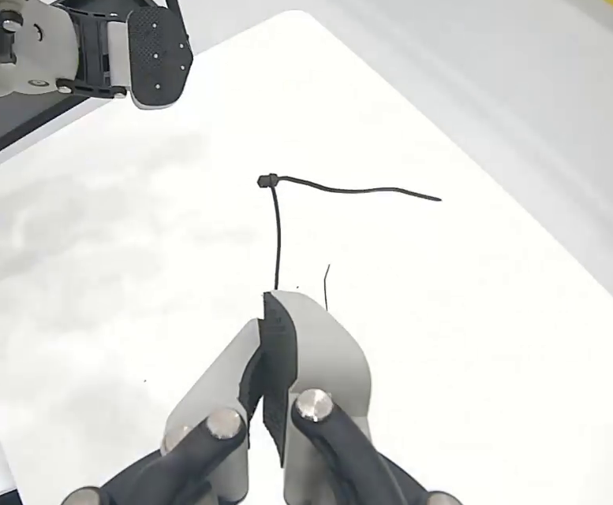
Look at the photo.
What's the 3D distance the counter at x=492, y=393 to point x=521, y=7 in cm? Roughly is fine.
170 centimeters
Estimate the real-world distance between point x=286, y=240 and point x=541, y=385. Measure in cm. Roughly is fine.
29 centimeters
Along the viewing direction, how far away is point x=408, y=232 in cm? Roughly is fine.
43 centimeters
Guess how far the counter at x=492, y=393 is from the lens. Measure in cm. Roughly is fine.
35 centimeters
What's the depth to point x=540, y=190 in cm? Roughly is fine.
119 centimeters
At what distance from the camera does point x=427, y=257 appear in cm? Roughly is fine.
42 centimeters
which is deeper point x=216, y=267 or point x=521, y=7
point x=521, y=7
